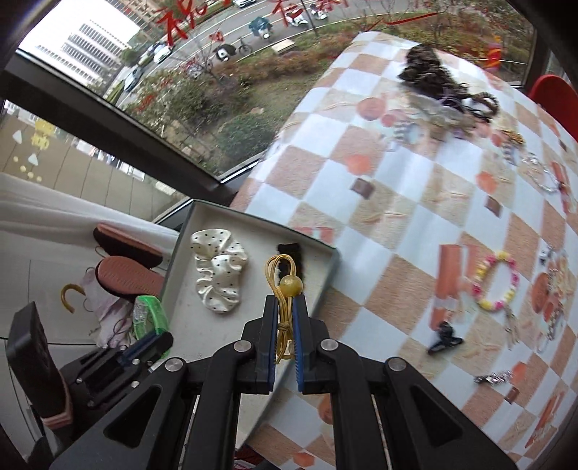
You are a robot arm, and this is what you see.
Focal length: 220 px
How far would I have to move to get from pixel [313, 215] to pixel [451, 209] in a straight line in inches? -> About 6.7 inches, straight-line.
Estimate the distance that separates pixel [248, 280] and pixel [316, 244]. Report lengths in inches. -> It comes to 4.0 inches.
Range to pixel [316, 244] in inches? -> I'd estimate 8.6 inches.
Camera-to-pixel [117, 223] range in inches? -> I'd estimate 20.8 inches.
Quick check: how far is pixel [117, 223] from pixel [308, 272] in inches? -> Around 23.8 inches.
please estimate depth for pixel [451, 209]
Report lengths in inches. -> Pixel [451, 209] sits about 7.8 inches away.
